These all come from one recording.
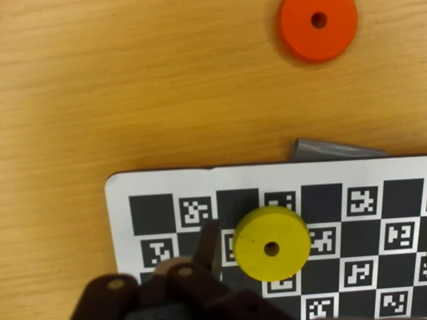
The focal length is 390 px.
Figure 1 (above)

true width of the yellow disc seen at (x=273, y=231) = 1.4 in
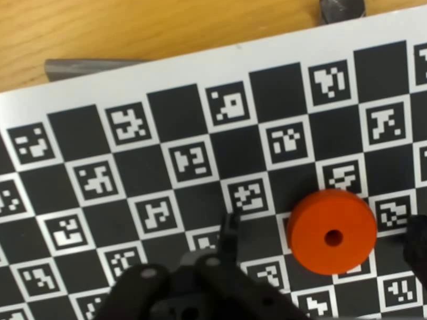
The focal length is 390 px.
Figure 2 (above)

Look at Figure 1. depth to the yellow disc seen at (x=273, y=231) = 7.0 in
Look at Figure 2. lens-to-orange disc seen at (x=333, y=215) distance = 6.2 in
